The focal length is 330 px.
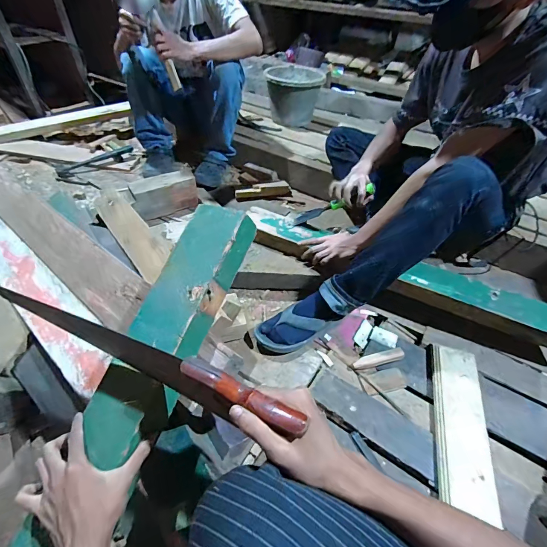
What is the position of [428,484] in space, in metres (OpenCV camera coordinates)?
(0.312, 0.425, 0.661)

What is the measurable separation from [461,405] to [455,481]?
159 millimetres

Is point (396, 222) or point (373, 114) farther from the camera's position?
point (373, 114)

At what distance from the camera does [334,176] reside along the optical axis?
119.1 centimetres

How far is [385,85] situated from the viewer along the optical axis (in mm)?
2132

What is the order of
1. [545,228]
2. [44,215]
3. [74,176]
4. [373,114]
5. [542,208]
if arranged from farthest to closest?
[373,114] → [74,176] → [542,208] → [545,228] → [44,215]

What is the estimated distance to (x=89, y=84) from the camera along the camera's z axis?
1.612 m

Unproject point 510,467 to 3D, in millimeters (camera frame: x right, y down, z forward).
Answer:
(494, 404, 683)

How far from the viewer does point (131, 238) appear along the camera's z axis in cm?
90.7

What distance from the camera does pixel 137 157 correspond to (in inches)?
56.49

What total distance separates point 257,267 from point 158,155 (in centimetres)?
77.7

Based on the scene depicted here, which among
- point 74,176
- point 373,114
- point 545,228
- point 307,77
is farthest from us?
point 373,114

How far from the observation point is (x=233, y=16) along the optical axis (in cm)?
106.3

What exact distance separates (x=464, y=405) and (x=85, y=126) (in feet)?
6.178

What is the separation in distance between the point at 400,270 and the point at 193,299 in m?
0.499

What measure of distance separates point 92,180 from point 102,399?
112.7 cm

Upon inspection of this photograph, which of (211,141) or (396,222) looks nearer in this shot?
(396,222)

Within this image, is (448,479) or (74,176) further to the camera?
(74,176)

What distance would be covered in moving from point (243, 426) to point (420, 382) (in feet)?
2.120

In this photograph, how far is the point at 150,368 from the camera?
18.24 inches

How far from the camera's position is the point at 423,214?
2.153 feet

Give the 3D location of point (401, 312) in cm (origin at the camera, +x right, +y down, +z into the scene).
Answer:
(37.4, 11.4, 95.5)

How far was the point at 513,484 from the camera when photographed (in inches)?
25.98
